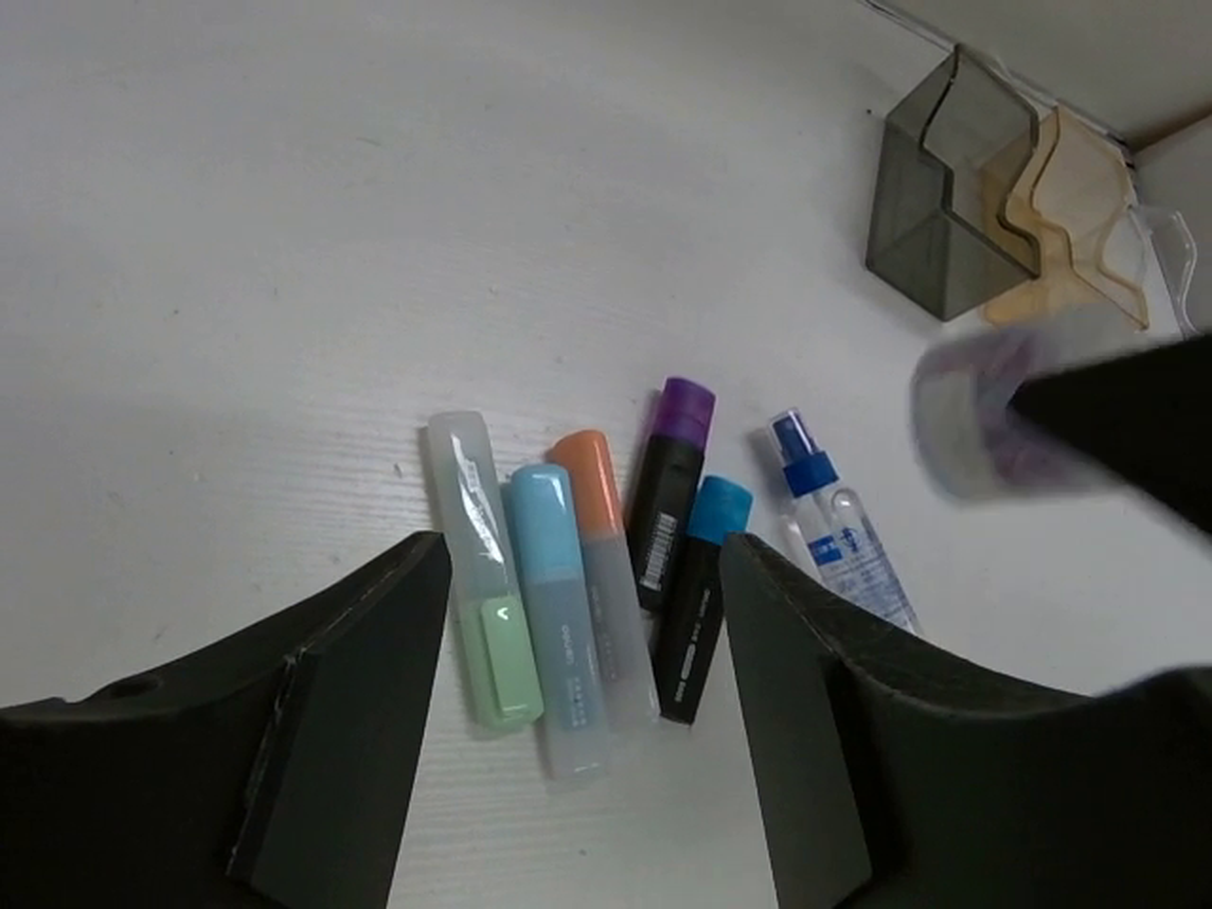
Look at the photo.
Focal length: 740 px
1. Estimate the camera's range to the purple-capped dark marker located at (x=671, y=464). Answer in cm. Leave out the unit.
32.1
2. I need the actual distance from the green marker located at (x=489, y=614) to the purple-capped dark marker located at (x=671, y=464), not the on-screen one. Answer in cm. Leave out the unit.
10.5
3. Estimate the purple-capped dark marker located at (x=671, y=464)'s real width, not how big it looks in the image. Answer in cm. Leave out the unit.
2.5
